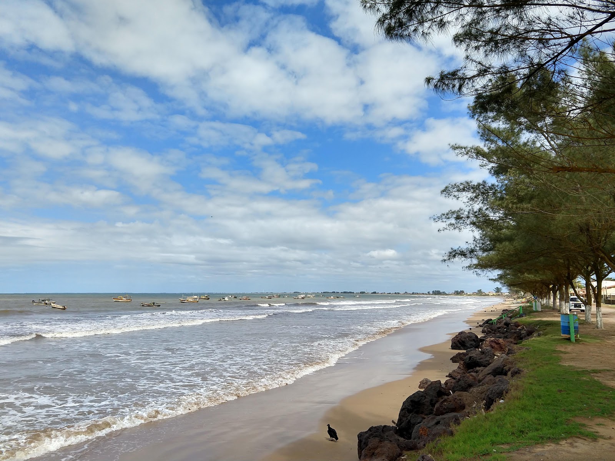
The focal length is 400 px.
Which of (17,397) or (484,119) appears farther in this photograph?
(17,397)

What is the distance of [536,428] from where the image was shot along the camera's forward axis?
18.1 feet

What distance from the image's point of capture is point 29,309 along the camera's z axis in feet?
194

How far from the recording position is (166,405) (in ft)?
32.7

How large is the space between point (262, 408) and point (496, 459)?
649 cm

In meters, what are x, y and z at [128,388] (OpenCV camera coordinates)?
(-5.20, 4.61, 11.70)

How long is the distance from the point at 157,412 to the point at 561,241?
13.7 metres

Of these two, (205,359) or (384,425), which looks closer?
(384,425)

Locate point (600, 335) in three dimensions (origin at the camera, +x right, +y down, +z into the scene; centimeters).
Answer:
(1166, 416, 1596)

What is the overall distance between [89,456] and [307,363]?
9.86 meters

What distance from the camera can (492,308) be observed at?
66000 mm

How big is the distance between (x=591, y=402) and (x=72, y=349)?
70.0 feet

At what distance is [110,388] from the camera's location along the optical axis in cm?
1176

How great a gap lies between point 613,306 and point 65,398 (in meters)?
52.6

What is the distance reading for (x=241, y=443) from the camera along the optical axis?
750cm

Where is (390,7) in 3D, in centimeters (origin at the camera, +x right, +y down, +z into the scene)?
(126, -341, 613)

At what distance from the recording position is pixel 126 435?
7965 mm

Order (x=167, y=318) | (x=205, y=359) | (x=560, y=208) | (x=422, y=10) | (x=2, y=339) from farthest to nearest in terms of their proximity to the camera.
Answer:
1. (x=167, y=318)
2. (x=2, y=339)
3. (x=205, y=359)
4. (x=560, y=208)
5. (x=422, y=10)

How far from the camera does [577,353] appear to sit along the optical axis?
462 inches

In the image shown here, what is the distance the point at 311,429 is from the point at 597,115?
8011 millimetres

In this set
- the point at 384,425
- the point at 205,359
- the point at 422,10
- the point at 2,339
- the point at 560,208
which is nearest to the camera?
the point at 422,10

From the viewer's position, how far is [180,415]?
9297mm

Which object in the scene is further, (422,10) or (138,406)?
(138,406)
